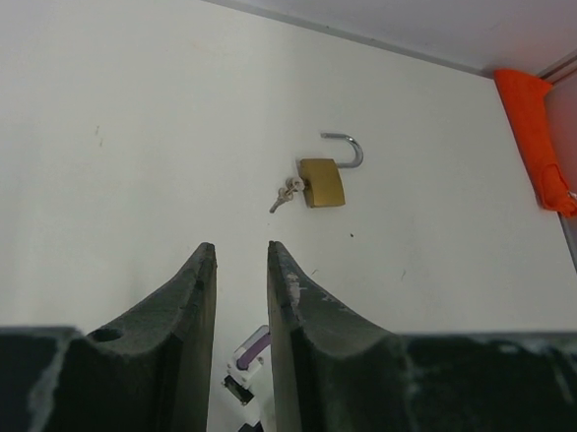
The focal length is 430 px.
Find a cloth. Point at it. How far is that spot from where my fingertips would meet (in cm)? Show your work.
Where the fingertips would meet: at (241, 250), depth ~ 14.9 cm
Cloth: at (540, 148), depth ~ 77.2 cm
Forward = object depth - fingertip depth = 77.2 - 14.9 = 62.3 cm
Right of the fingertips ~ 53.9 cm
Down from the fingertips ~ -10.9 cm
Straight-line distance = sqrt(forward**2 + right**2 + down**2) = sqrt(62.3**2 + 53.9**2 + (-10.9)**2) = 83.1 cm
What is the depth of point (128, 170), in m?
0.49
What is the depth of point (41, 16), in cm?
51.8
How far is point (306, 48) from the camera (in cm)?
66.6
